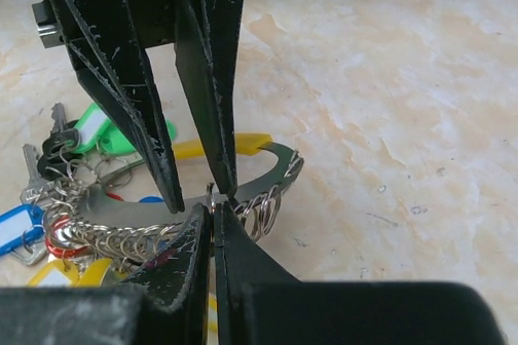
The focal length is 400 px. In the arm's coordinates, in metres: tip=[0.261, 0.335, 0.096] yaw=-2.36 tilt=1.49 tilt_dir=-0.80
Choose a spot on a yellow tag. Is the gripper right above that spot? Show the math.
Yellow tag: pixel (59, 273)
Where the gripper would land: (205, 287)
Offset right in the picture ≈ -0.079 m
Offset up in the picture ≈ 0.005 m
Picture right, in the arm's axes = (cos(yaw), sin(yaw)) = (cos(-2.36), sin(-2.36)) = (-0.710, -0.704)
Picture up, in the arm's axes = (-sin(yaw), cos(yaw)) = (0.704, -0.710)
Move = offset right × picture right + offset up × picture up = -0.079 × (-0.710, -0.704) + 0.005 × (0.704, -0.710) = (0.060, 0.052) m
Target = tip + move = (0.261, 0.335) + (0.060, 0.052) = (0.321, 0.387) m
Distance to move = √(0.060² + 0.052²) = 0.079 m
Lined up (within 0.02 m)? 0.079 ≥ 0.02, so no
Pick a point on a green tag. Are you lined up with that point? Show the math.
Green tag: pixel (114, 143)
Where the gripper would land: (205, 287)
Offset right in the picture ≈ -0.061 m
Offset up in the picture ≈ 0.090 m
Picture right, in the arm's axes = (cos(yaw), sin(yaw)) = (cos(-2.36), sin(-2.36)) = (-0.710, -0.704)
Picture up, in the arm's axes = (-sin(yaw), cos(yaw)) = (0.704, -0.710)
Move = offset right × picture right + offset up × picture up = -0.061 × (-0.710, -0.704) + 0.090 × (0.704, -0.710) = (0.107, -0.021) m
Target = tip + move = (0.261, 0.335) + (0.107, -0.021) = (0.368, 0.314) m
Distance to move = √(0.107² + (-0.021)²) = 0.109 m
Lined up (within 0.02 m)? 0.109 ≥ 0.02, so no
